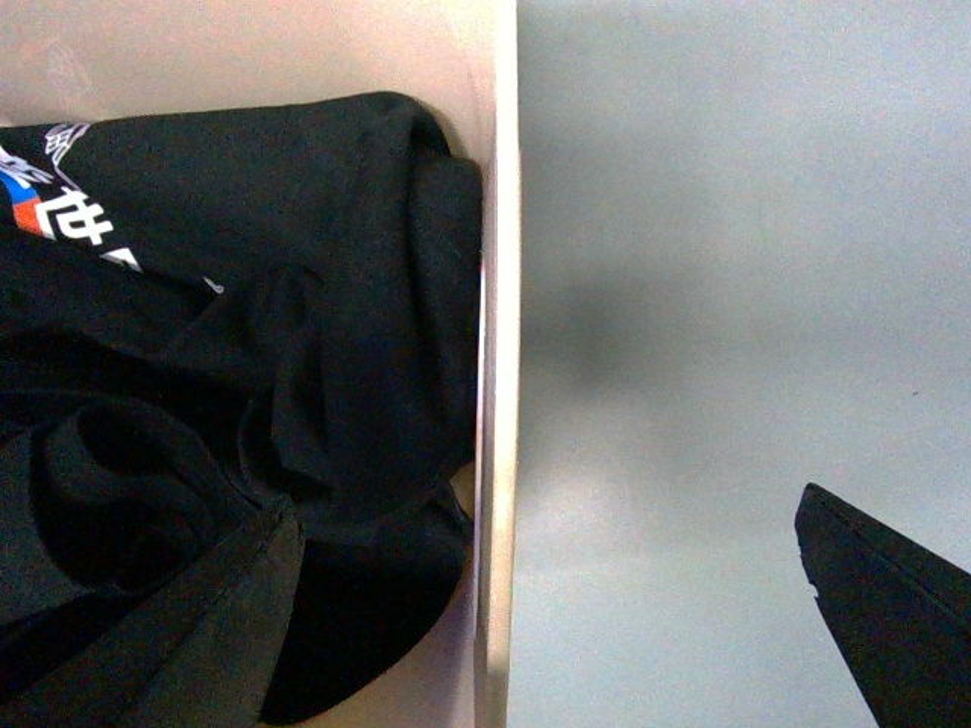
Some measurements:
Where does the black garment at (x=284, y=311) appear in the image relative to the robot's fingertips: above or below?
The black garment at (x=284, y=311) appears above the robot's fingertips in the image.
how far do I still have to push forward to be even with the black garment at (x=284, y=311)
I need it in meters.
About 0.162 m along the axis.
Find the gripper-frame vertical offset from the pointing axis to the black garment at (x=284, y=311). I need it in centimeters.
Go 3.8 cm down.
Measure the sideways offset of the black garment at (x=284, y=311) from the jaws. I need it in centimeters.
9.5 cm left, approximately.
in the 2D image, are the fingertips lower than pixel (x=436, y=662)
No.
